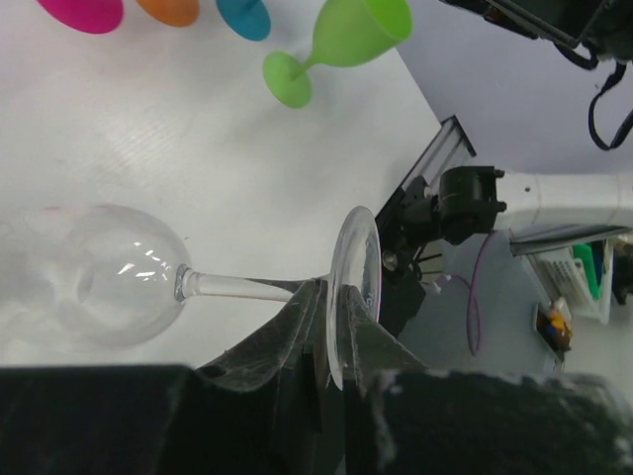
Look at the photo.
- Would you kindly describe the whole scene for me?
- A clear wine glass lies on its side in front of a dark gripper, above a white surface. Several colourful pieces, including a green goblet, are along the top of the view. On the right there is some robotic equipment with cables, and a few items lie in the background below.
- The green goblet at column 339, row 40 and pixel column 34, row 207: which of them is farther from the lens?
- That would be the green goblet at column 339, row 40.
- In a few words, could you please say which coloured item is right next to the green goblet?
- The blue one
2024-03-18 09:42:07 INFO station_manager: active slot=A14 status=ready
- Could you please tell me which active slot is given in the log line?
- The active slot is A14.
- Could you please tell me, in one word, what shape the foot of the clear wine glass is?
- Round
